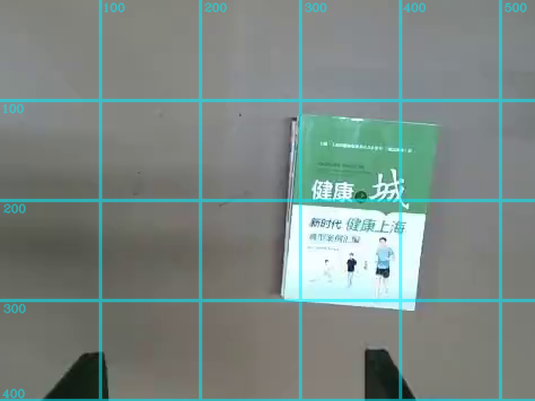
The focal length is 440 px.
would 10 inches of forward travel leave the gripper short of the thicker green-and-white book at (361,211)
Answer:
yes
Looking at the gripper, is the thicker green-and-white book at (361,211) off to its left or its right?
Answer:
right
